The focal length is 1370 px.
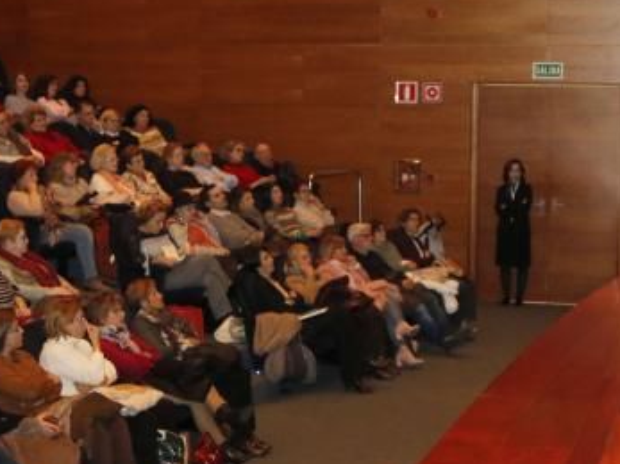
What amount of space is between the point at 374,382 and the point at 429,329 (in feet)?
3.64

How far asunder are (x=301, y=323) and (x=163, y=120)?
428cm

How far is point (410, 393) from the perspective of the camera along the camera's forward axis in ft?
24.7

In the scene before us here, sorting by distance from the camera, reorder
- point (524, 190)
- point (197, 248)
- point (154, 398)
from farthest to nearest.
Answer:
point (524, 190) > point (197, 248) > point (154, 398)

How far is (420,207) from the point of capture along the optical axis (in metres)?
11.4

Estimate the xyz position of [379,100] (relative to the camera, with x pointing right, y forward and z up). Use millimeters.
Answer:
(582, 11381, 1087)

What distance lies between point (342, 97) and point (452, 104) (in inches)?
37.0

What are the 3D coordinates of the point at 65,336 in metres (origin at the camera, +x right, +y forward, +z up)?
(-0.95, 5.44, -0.41)

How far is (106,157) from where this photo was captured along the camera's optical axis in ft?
29.9

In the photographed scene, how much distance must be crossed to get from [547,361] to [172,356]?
5.55 feet

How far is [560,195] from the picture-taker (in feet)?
36.5

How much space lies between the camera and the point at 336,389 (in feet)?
25.0

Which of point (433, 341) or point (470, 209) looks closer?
point (433, 341)

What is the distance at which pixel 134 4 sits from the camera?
11894 millimetres

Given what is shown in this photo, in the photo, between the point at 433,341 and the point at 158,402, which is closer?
the point at 158,402

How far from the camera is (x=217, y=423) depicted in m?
5.89

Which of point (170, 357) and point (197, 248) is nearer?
point (170, 357)

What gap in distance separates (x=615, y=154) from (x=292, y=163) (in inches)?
103

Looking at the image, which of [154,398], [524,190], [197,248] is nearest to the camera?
[154,398]

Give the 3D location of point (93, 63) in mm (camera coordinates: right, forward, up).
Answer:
(-1857, 12053, 1458)

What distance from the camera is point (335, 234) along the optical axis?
8683mm

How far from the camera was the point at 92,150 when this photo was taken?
970 cm

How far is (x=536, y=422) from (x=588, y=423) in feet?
0.64
